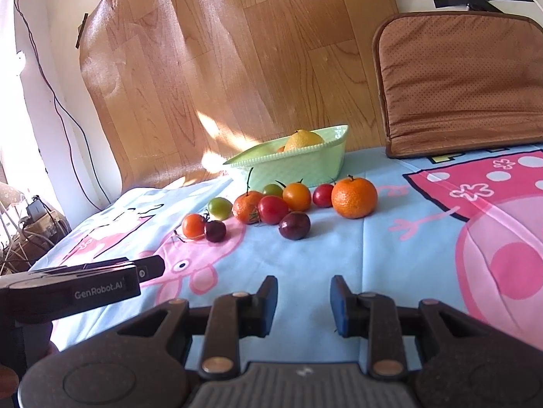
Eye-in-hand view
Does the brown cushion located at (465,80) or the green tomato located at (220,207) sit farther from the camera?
the brown cushion
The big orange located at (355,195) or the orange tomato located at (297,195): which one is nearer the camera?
the big orange
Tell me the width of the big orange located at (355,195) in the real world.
42 mm
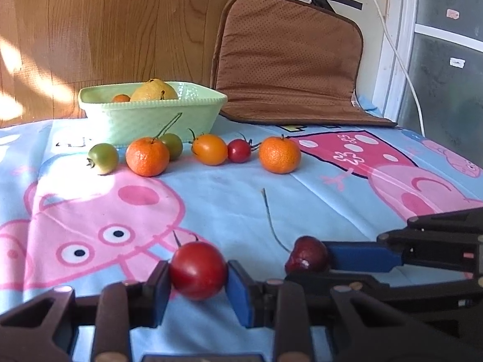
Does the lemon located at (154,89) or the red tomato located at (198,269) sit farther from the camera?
the lemon
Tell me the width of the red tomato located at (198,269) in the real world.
28 mm
